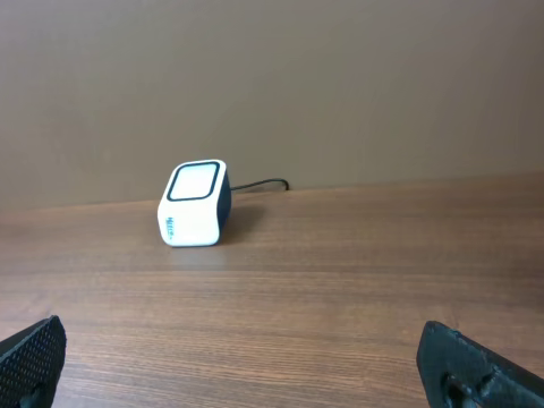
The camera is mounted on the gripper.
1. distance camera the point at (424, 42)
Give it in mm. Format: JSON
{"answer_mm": 513}
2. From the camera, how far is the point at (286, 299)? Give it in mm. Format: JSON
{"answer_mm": 391}
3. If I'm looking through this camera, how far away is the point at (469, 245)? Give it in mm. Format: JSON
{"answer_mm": 434}
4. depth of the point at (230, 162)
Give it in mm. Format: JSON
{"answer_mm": 639}
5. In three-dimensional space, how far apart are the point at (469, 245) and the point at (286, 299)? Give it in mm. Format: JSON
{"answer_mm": 220}
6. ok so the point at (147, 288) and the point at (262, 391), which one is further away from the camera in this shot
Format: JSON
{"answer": "point at (147, 288)"}
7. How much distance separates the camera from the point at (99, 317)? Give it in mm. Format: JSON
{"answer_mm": 403}
